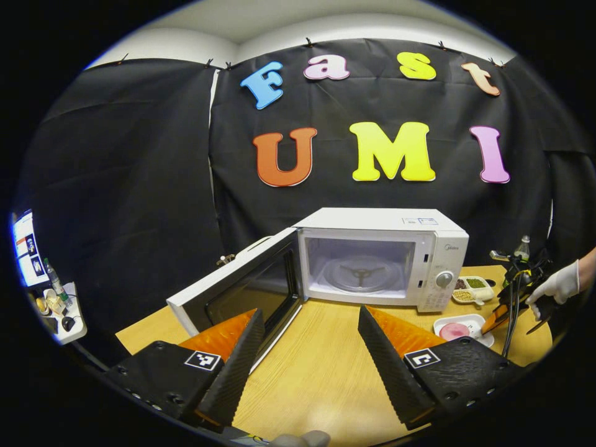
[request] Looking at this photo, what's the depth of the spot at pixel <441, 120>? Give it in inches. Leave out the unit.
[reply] 22.1
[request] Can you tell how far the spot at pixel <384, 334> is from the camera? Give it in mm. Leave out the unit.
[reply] 94
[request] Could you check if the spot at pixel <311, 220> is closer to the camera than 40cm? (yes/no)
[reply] no
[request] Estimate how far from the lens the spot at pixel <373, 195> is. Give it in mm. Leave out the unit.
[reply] 751
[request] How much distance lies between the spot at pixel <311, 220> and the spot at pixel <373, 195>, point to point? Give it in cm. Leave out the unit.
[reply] 38.5
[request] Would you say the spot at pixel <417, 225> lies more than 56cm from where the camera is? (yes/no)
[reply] no
